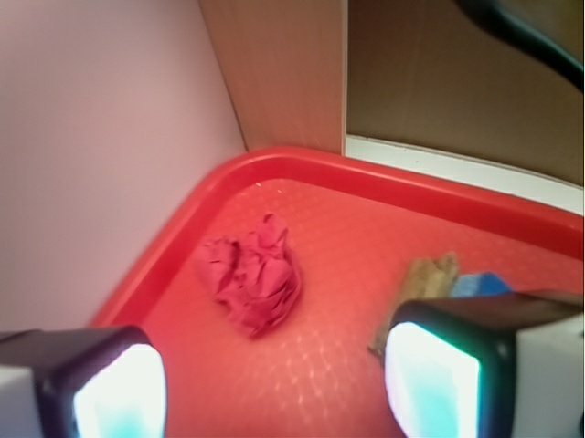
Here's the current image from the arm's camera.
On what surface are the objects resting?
The objects are resting on a red, textured tray with a raised rim.
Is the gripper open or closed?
The gripper is open.
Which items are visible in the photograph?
The photograph shows a crumpled piece of red material, a brownish object, a blue object, a red tray, a black cable-like item and two gripper fingers.
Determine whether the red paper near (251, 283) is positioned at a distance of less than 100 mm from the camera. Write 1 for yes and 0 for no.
0
